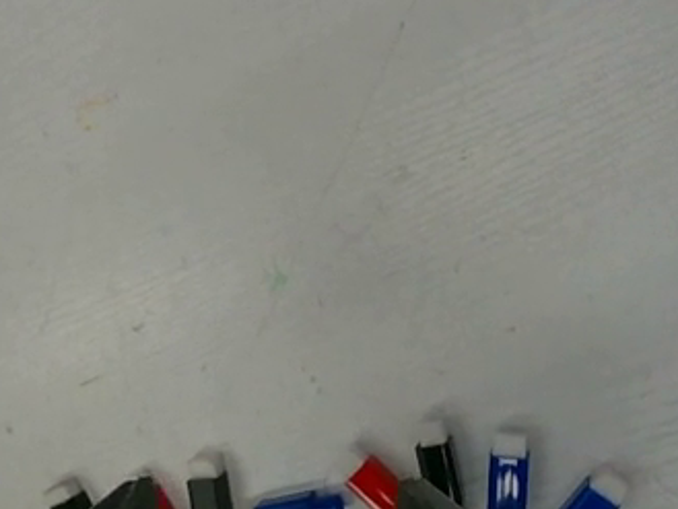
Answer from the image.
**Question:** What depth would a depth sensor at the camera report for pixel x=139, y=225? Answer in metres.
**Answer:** 0.316 m.

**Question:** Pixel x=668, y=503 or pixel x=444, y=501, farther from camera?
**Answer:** Pixel x=668, y=503.

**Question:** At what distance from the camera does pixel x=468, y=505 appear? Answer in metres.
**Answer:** 0.287 m.

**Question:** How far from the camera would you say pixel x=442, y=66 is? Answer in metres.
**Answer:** 0.285 m.

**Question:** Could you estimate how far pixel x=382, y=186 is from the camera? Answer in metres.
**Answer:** 0.291 m.

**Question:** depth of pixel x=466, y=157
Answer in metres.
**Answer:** 0.284 m.

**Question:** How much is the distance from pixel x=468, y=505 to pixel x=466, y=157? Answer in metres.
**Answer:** 0.122 m.

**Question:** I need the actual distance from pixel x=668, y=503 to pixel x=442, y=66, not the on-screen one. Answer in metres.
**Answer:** 0.165 m.

